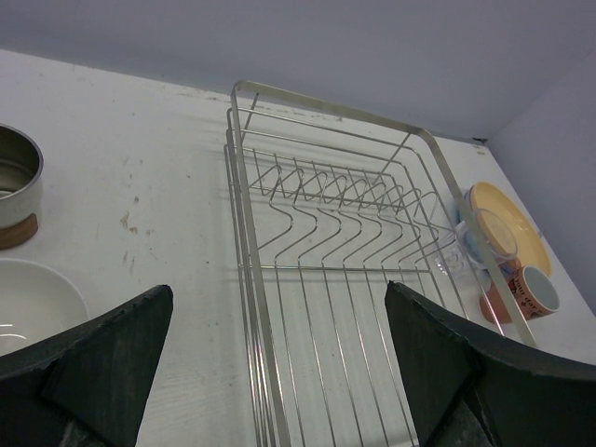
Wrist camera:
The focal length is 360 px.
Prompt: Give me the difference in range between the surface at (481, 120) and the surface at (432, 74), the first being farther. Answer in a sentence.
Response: Behind the surface at (432, 74), at a greater camera distance, sits the surface at (481, 120), by 16.4 cm.

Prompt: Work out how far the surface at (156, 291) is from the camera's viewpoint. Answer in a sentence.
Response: In camera coordinates, the surface at (156, 291) has a depth of 13.2 cm.

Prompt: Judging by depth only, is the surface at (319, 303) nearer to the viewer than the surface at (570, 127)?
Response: yes

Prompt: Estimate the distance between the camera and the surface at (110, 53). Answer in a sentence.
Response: As far as I can tell, the surface at (110, 53) is 49.0 cm from the camera.

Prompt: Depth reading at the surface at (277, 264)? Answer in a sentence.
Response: The surface at (277, 264) appears at a camera distance of 42.6 cm.

